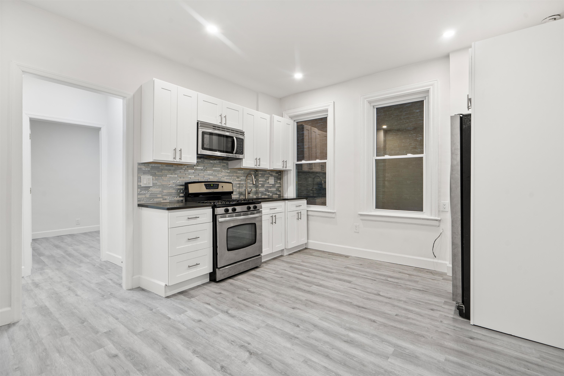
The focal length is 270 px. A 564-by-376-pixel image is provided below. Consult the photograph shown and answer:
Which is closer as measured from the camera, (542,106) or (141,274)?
(542,106)

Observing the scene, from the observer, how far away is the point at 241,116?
3.83 metres

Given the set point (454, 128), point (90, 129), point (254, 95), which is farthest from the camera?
point (90, 129)

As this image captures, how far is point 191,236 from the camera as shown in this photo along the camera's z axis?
285 cm

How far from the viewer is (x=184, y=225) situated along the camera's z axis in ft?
9.14

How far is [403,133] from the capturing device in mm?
3854

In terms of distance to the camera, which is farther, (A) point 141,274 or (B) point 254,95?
(B) point 254,95

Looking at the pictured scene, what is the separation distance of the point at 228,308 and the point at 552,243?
2483 mm

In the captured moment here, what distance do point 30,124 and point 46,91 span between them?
2.29m

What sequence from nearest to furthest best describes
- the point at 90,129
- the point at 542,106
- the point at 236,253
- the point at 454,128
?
the point at 542,106 → the point at 454,128 → the point at 236,253 → the point at 90,129

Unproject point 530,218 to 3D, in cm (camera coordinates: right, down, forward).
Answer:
(174, 21, 188)

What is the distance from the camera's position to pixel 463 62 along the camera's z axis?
3.19 metres

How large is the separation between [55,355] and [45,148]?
5541 mm

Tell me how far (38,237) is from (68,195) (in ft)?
3.28

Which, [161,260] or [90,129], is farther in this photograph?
[90,129]

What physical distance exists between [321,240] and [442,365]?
9.46 feet

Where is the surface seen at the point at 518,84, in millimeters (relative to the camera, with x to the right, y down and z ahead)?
(1694, -740, 1933)

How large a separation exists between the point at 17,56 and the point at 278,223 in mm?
3222

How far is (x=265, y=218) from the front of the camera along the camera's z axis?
3764 millimetres

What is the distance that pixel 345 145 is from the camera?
4.24 metres

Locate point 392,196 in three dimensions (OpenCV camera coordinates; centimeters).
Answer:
(162, 13, 393)

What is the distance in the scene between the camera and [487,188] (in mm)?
2033

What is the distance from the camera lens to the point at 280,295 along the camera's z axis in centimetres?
270
